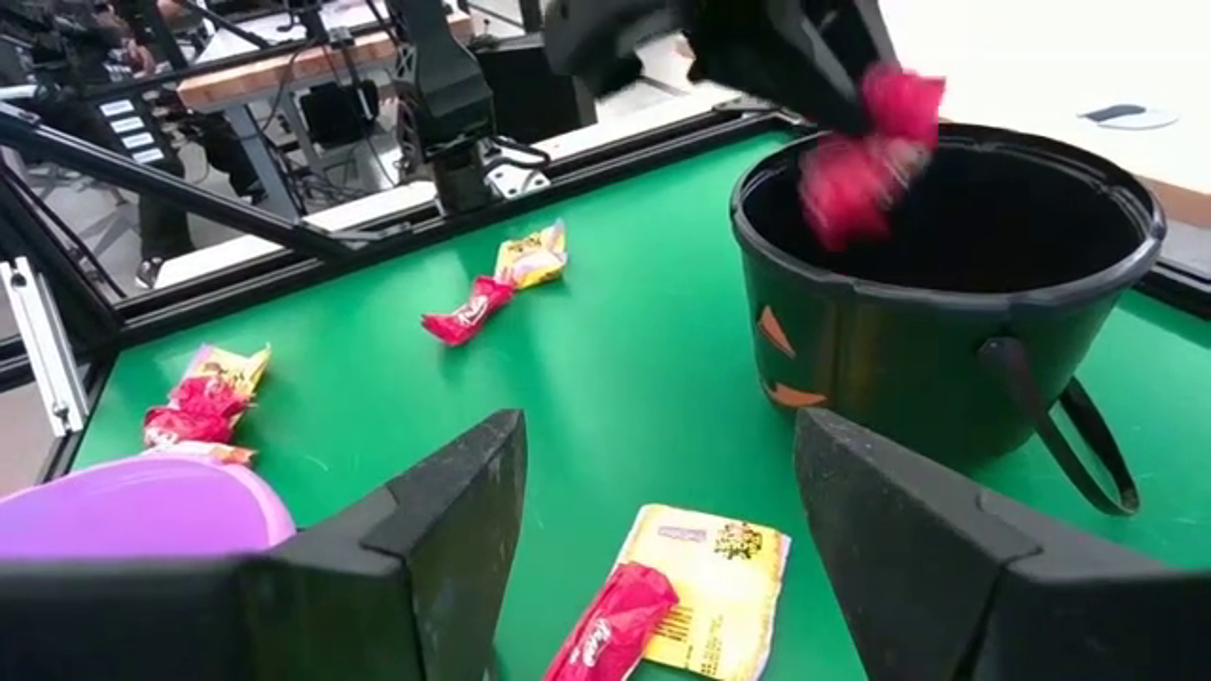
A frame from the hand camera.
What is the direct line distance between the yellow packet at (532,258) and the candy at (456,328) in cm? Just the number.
9.9
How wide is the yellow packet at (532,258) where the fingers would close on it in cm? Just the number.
6.6
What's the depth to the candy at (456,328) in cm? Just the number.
47.5
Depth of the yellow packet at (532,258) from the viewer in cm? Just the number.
53.2
